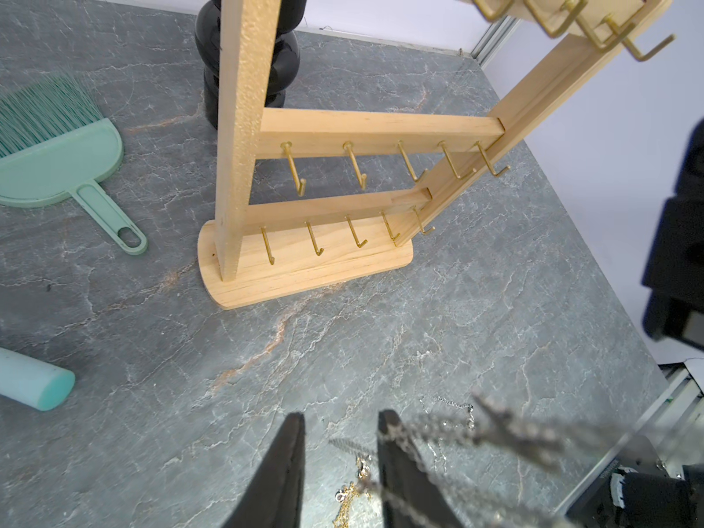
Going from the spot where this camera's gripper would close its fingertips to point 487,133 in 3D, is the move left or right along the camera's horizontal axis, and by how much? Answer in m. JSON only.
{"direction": "right", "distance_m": 0.109}

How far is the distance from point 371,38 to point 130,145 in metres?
0.474

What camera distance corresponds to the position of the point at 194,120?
1.124 feet

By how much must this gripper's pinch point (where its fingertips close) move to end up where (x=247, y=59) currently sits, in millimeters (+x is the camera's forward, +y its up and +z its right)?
(10, 119, -33)

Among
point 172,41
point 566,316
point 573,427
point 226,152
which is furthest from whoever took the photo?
point 566,316

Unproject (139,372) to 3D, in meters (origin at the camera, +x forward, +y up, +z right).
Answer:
(0.237, -0.084, -0.176)

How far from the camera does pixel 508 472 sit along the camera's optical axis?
0.341 m

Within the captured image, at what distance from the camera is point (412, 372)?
1.109ft

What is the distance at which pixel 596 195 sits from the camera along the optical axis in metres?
0.608

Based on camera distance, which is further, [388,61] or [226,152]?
[388,61]

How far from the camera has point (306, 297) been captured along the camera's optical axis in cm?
32.0

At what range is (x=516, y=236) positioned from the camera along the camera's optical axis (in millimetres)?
509

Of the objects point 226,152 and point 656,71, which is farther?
point 656,71

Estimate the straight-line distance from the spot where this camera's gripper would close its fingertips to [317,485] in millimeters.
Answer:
213

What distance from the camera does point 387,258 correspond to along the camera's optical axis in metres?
0.369

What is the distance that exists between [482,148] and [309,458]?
286mm

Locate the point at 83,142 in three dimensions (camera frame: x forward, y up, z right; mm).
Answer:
(276, 112, -264)

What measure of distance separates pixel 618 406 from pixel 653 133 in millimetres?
432

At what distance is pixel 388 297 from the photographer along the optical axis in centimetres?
36.2

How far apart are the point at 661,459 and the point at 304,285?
553 mm

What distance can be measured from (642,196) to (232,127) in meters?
0.714

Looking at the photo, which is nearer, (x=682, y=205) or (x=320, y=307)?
(x=682, y=205)

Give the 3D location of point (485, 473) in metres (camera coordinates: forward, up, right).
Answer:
(0.329, -0.210, 0.143)

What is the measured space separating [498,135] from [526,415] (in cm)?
32.0

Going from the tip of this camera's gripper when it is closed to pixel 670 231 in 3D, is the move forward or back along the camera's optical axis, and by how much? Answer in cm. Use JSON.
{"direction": "back", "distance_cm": 1.8}

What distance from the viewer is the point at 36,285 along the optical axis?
0.229 m

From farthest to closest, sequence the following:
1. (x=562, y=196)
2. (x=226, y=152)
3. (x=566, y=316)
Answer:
(x=562, y=196), (x=566, y=316), (x=226, y=152)
